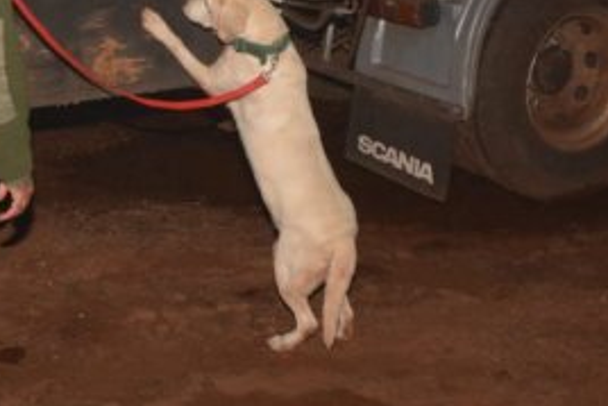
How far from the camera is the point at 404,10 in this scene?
526 cm

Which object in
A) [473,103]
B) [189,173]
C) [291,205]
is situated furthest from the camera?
[189,173]

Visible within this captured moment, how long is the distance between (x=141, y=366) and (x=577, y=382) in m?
1.53

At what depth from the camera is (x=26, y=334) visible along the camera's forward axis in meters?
4.42

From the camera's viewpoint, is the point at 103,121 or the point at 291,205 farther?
the point at 103,121

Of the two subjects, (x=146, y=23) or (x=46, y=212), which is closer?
(x=146, y=23)

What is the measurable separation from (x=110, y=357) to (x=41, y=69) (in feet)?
4.15

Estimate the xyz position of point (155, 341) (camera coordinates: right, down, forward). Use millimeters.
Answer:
(-557, 516, 4381)

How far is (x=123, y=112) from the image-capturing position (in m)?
7.30

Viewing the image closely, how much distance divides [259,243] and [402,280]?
73 cm

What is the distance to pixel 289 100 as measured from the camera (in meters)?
4.21

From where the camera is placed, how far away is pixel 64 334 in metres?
4.42

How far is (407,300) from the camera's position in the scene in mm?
4805

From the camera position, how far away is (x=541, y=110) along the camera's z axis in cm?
574

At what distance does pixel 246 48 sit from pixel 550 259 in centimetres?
188

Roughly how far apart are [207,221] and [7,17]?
2608 millimetres

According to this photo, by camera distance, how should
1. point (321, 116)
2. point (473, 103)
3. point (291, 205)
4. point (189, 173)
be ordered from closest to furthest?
point (291, 205), point (473, 103), point (189, 173), point (321, 116)

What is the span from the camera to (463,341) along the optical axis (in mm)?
4455

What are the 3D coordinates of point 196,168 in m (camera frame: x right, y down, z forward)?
(-0.60, -0.19, 6.40)

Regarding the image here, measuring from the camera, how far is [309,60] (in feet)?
19.1

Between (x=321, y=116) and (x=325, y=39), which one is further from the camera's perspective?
(x=321, y=116)

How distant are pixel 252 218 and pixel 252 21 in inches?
66.9

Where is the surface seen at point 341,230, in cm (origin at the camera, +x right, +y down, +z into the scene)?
(13, 9, 414)
